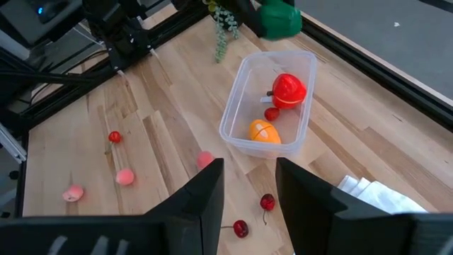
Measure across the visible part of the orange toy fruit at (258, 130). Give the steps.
True size ≈ 4.5 cm
Edge pixels: (249, 129), (277, 132)
Size in pixels = √((277 − 249)² + (132 − 129)²) = 28 px
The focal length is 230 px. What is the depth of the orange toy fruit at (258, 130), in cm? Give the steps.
Distance from the camera = focal length × true size / size in pixels = 230 × 4.5 / 28 = 37.0 cm
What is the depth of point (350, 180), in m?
0.319
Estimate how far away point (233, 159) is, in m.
0.400
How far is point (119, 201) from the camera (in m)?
0.426
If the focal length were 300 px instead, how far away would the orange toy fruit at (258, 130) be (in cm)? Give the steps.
Distance from the camera = focal length × true size / size in pixels = 300 × 4.5 / 28 = 48.2 cm
